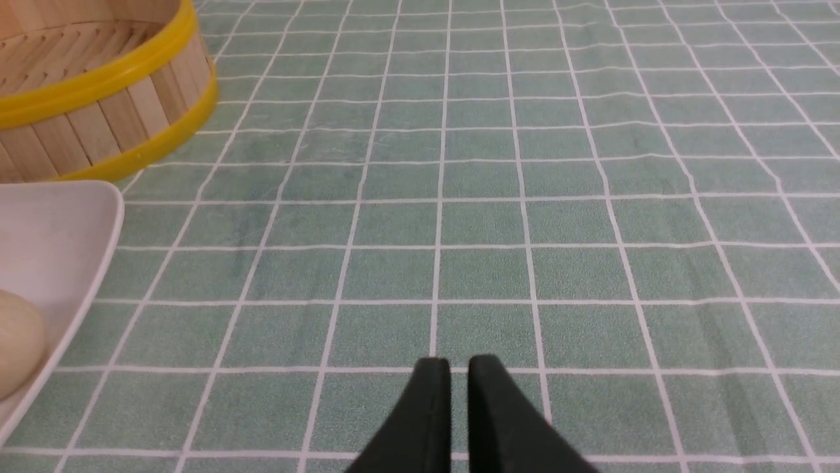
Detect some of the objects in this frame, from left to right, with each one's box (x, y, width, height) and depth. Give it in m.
1. wooden basket: [0, 0, 218, 183], 0.347 m
2. white plastic tray: [0, 181, 124, 265], 0.322 m
3. beige round object: [0, 290, 47, 110], 0.246 m

